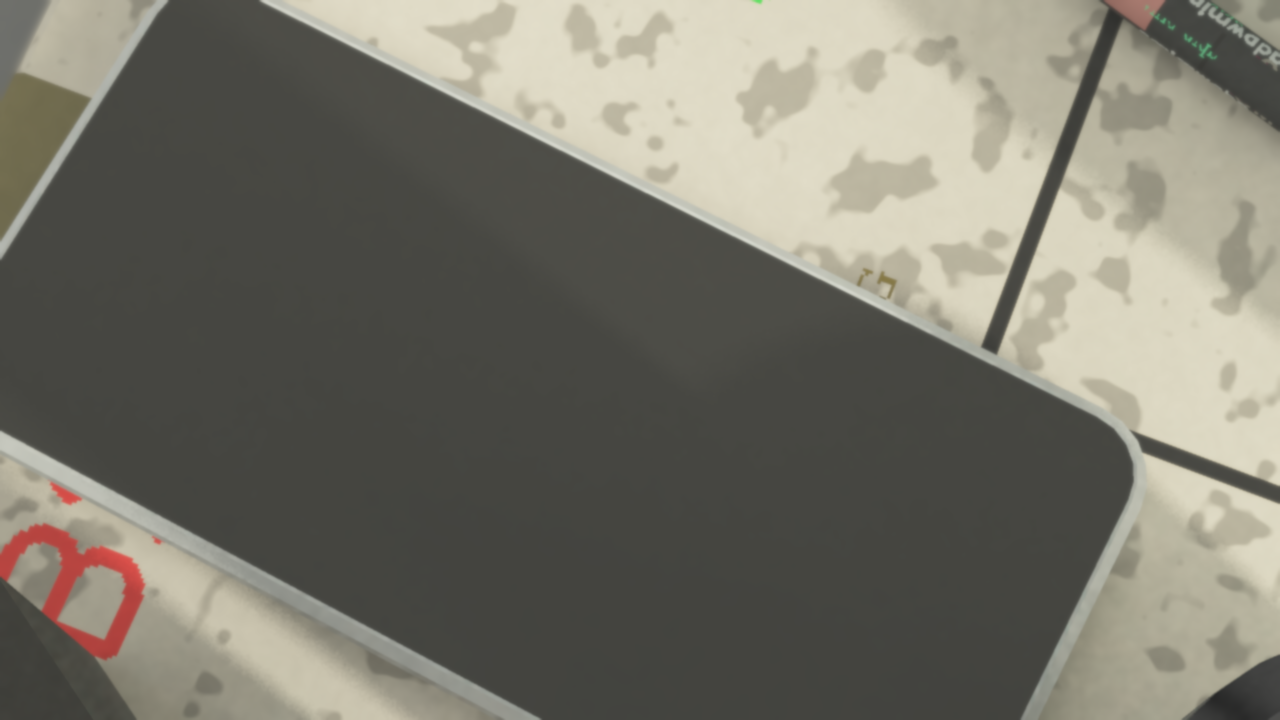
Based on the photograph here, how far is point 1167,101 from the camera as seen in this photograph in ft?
1.191

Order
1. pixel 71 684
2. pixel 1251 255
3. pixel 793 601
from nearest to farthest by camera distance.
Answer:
pixel 71 684 → pixel 793 601 → pixel 1251 255

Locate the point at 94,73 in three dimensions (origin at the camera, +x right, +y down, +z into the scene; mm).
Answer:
(-77, -40, 365)

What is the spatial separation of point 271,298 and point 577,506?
50mm

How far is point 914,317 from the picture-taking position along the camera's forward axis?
0.347 metres

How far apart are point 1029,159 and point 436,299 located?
0.279 ft

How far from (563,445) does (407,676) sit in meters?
0.037

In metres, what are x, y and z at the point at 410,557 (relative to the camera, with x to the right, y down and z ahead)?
(-0.030, 0.026, 0.336)

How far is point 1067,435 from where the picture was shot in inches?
13.41

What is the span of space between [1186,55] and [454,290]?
10.7 centimetres

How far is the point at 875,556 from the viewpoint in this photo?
336 mm

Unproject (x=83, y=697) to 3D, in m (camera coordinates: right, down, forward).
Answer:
(-0.062, 0.038, 0.290)

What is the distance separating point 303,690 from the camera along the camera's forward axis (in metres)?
0.340

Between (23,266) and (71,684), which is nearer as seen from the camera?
(71,684)

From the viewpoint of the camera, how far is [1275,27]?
1.201ft

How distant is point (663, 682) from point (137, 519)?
0.072m

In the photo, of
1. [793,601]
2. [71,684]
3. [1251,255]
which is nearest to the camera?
[71,684]

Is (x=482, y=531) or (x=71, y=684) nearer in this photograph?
(x=71, y=684)

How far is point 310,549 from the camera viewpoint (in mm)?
337

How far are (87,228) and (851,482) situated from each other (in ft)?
0.356

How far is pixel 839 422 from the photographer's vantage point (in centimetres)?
34.1

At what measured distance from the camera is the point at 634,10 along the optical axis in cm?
36.7
